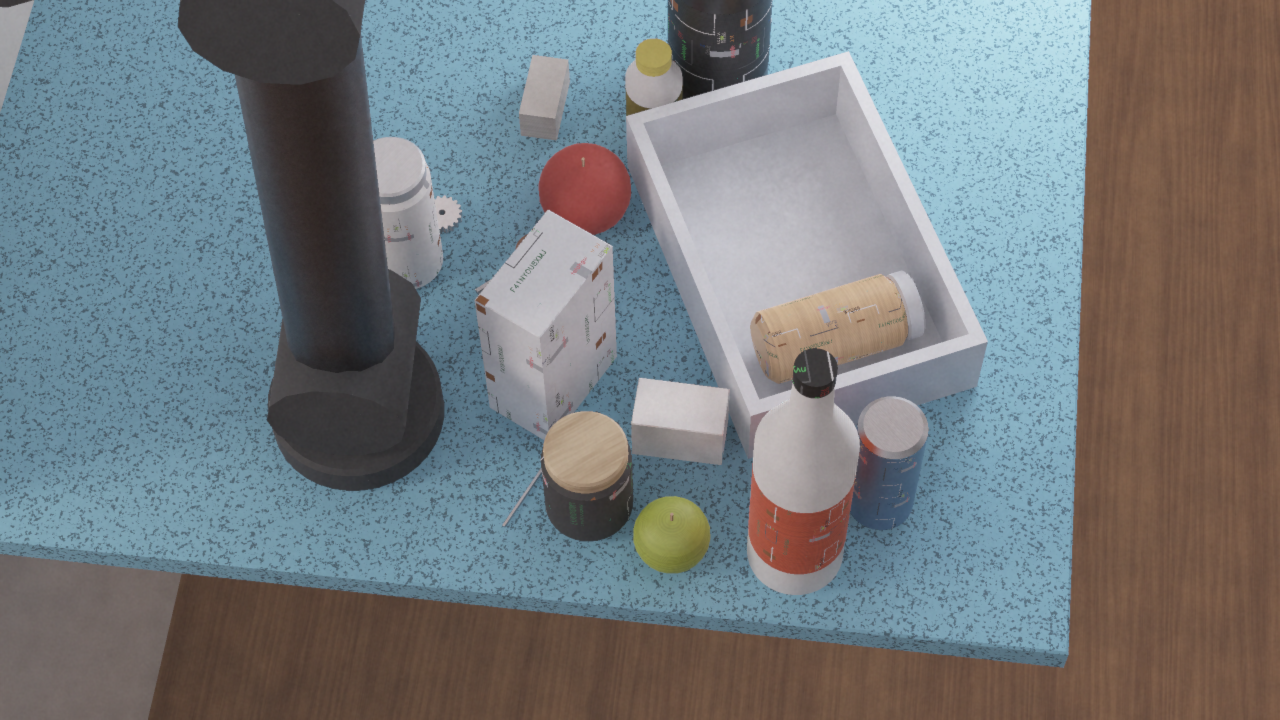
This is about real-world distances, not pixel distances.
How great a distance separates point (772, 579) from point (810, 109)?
0.442 metres

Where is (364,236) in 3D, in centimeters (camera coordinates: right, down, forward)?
(-19.1, -8.6, 163.7)

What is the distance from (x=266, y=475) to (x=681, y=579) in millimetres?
346

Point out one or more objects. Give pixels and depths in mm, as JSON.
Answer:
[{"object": "jar", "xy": [587, 476], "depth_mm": 1788}, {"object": "bottle", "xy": [802, 482], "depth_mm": 1681}]

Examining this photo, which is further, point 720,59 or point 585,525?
point 720,59

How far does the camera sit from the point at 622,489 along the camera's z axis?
5.952 feet

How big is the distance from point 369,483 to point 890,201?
494 mm

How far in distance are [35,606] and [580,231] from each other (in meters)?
0.821

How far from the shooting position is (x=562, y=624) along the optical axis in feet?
9.297

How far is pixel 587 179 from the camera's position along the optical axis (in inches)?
76.92

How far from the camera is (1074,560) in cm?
286.7

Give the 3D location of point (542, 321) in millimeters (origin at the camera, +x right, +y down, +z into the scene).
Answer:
(-73, -29, 1768)

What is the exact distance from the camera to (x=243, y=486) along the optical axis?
1.899m

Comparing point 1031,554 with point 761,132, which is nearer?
point 1031,554

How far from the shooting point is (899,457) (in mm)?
1759

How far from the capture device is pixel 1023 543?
6.127 ft

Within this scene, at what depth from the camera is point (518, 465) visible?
190.6 centimetres

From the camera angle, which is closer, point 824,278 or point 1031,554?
point 1031,554
